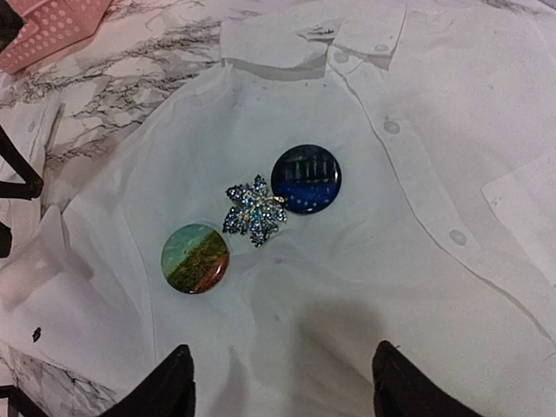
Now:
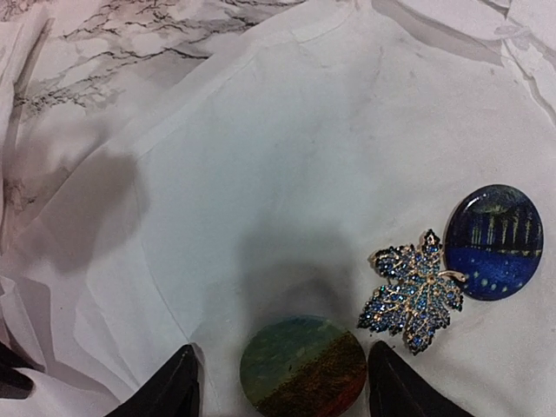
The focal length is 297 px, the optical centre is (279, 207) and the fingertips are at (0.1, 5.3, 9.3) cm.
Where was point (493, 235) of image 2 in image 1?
[300, 173]
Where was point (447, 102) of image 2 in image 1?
[278, 108]
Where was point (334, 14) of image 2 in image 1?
[219, 75]
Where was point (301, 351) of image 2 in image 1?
[190, 241]
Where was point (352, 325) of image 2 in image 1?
[218, 230]
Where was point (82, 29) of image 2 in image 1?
[84, 111]
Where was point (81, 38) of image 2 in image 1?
[84, 117]
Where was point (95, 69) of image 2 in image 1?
[95, 135]
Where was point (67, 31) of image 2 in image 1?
[75, 112]
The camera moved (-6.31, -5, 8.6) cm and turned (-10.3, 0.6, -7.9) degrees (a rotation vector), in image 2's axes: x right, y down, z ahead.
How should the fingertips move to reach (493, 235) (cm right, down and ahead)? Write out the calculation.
Match in image 1: (300, 173)
Lens distortion: too large to triangulate
Depth ≈ 9.0 cm
Right of the camera ≈ 8.0 cm
Down from the camera ≈ 1.1 cm
From the fingertips = (right, down, depth) − fingertips = (8.0, 1.1, 9.0) − (0.1, 5.3, 9.3) = (7.9, -4.2, -0.3) cm
Would closing now pinch that exact spot? no
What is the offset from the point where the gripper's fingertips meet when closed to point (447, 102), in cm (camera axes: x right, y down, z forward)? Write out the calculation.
Match in image 1: (278, 108)
Lens distortion: too large to triangulate
Depth ≈ 10.2 cm
Right of the camera ≈ 6.8 cm
Down from the camera ≈ -4.2 cm
From the fingertips = (right, down, depth) − fingertips = (6.8, -4.2, 10.2) − (0.1, 5.3, 9.3) = (6.7, -9.5, 0.9) cm
Would closing now pinch that exact spot? no
